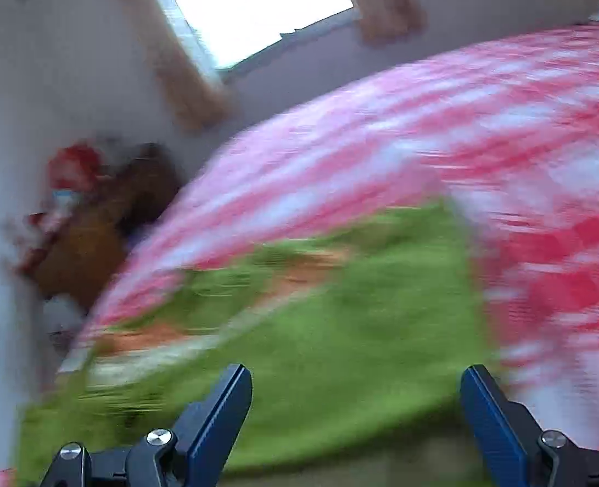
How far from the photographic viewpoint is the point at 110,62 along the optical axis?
185.4 cm

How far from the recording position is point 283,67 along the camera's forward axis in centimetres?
184.9

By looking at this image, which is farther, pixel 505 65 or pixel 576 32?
pixel 576 32

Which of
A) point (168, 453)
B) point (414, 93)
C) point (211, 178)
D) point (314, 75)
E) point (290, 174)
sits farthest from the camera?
point (314, 75)

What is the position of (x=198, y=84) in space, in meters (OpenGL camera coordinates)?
(-0.644, 0.969, -1.848)

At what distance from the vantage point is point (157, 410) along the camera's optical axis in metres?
0.222

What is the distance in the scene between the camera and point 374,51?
171.3 centimetres

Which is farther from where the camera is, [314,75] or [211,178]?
[314,75]

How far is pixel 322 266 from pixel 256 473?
0.531ft

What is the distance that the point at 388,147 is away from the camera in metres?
0.411

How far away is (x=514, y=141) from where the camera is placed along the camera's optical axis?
0.281 metres

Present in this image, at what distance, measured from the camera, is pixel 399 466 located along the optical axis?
0.370 ft

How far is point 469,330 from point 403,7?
1.946 m

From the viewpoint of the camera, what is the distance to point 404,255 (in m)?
0.203

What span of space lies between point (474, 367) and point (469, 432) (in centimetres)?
4.1

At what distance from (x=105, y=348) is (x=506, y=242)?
39.9 cm

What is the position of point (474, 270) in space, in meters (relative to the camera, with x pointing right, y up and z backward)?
(0.097, -0.014, -0.171)

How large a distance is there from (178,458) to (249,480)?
0.100 m

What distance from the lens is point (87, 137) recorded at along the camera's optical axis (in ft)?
6.150

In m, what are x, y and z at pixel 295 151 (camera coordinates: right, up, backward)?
(-0.012, 0.177, -0.635)

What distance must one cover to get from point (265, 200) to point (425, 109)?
0.941 feet

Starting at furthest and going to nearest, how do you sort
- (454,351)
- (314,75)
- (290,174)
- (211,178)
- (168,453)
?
(314,75) > (211,178) > (290,174) > (454,351) > (168,453)

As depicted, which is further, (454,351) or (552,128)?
(552,128)
